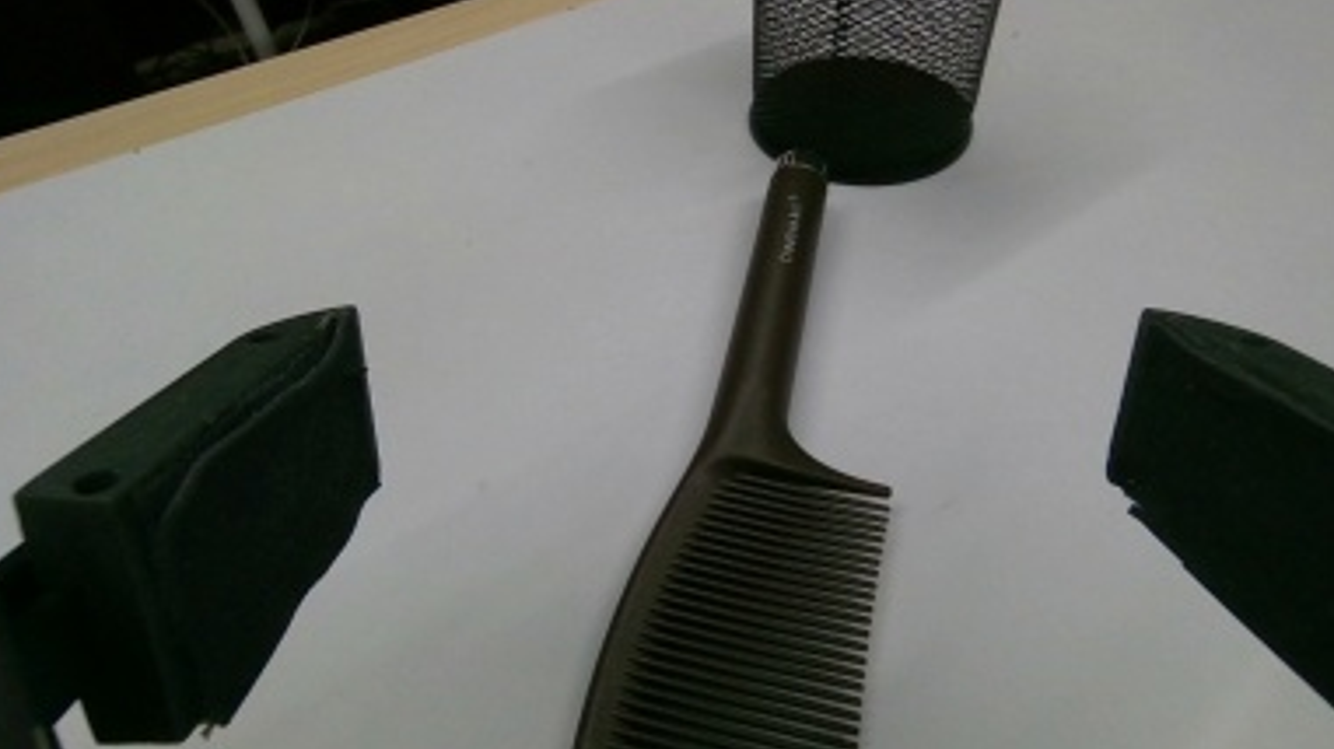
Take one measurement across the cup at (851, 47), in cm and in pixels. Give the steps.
Actual size: about 7.6 cm
Opposite edges: (755, 45), (986, 50)
Size in the image = sqrt((986 - 755)^2 + (50 - 45)^2) = 231 px
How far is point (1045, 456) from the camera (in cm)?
18.6
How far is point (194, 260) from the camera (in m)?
0.25
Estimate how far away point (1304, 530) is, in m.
0.07
